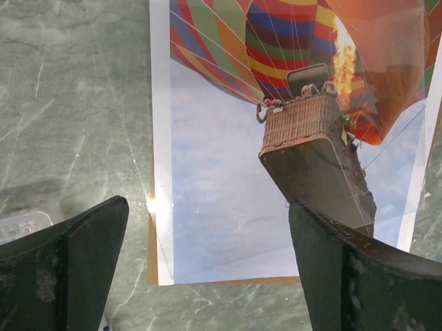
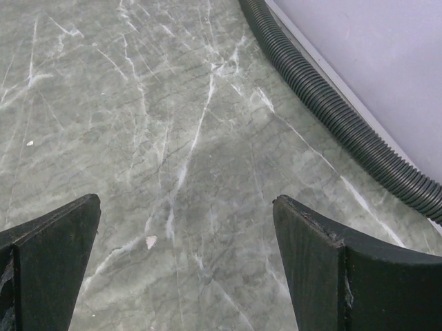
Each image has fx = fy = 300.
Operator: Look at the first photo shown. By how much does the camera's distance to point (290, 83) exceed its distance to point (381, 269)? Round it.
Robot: 0.22 m
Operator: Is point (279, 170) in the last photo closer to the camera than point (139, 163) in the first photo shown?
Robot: Yes
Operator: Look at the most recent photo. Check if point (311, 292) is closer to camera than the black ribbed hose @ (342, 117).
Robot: Yes
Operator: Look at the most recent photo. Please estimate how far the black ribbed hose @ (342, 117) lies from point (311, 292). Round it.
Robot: 0.18 m
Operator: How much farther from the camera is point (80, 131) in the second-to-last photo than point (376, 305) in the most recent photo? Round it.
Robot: 0.20 m
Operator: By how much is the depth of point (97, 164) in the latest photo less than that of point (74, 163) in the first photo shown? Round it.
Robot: 0.05 m
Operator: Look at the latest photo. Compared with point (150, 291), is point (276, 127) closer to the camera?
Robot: No
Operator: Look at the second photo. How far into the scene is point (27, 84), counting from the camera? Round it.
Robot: 0.27 m
